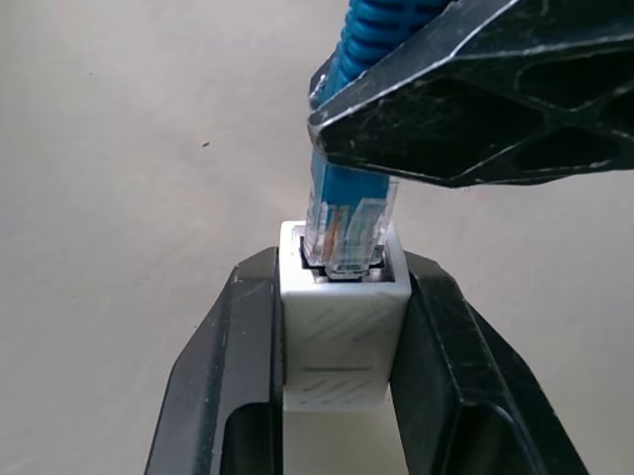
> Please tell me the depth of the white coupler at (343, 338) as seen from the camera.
about 0.081 m
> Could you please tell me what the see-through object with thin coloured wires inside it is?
A network cable plug
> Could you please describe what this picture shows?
Black gripper fingers hold a white coupler while another black gripper holds a blue network cable with its clear plug at the coupler's opening, above a plain pale surface.
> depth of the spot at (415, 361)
about 0.073 m
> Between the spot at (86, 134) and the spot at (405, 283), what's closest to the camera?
the spot at (405, 283)
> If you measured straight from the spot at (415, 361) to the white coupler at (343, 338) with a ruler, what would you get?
about 0.013 m
